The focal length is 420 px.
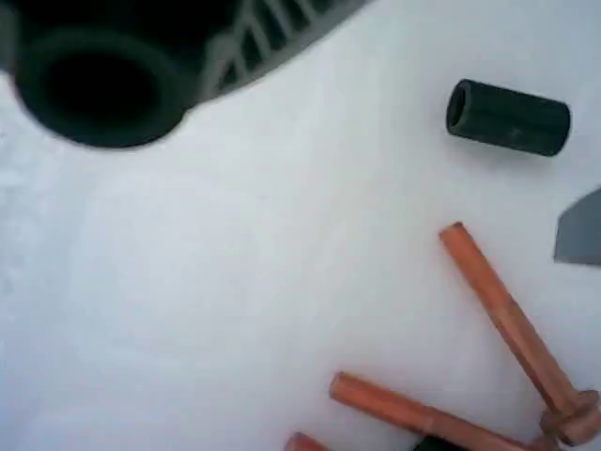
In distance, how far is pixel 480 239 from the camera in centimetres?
27.7

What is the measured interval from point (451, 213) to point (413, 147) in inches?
1.96

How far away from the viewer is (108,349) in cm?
28.0

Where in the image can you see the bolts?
[507, 320]

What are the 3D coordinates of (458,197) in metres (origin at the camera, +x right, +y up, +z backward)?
(0.097, 0.018, -0.278)

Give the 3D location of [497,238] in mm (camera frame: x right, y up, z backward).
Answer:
(121, -8, -277)

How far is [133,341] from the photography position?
0.281 m

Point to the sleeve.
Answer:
(507,116)

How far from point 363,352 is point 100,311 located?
0.580ft

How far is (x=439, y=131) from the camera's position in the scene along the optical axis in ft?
0.916

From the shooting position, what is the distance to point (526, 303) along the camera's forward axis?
276mm

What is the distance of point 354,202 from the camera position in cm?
28.1

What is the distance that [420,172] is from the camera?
27.9cm

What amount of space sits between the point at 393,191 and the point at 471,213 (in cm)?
5.3

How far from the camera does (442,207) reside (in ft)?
0.912

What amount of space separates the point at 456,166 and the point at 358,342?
13.2 cm
